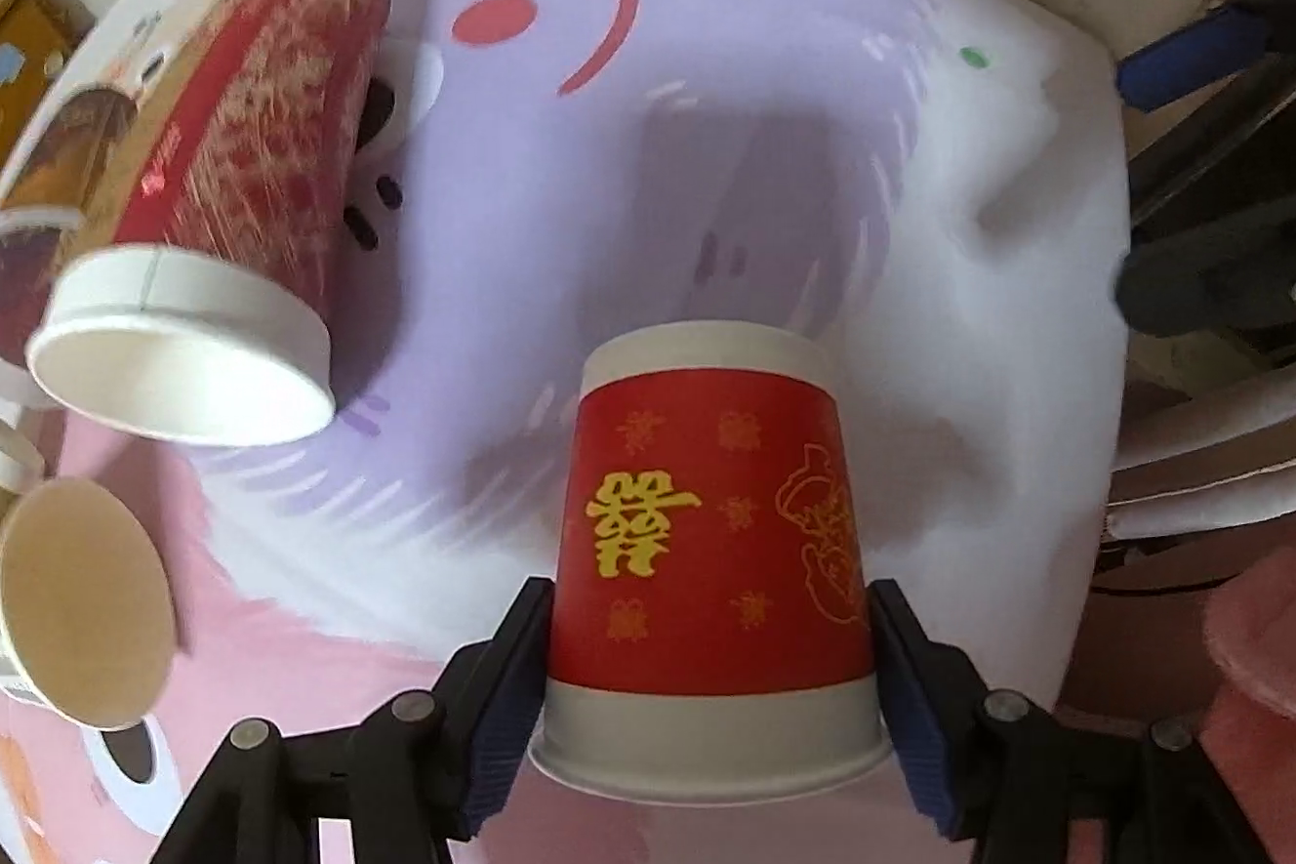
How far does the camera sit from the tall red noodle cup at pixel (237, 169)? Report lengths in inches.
About 3.6 in.

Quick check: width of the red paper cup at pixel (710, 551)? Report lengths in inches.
About 2.1 in.

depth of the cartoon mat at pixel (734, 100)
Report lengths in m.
About 0.183 m.

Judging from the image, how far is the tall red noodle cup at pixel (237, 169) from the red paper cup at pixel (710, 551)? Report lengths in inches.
About 5.1 in.

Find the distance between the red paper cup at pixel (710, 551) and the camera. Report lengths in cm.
About 9.0 cm.

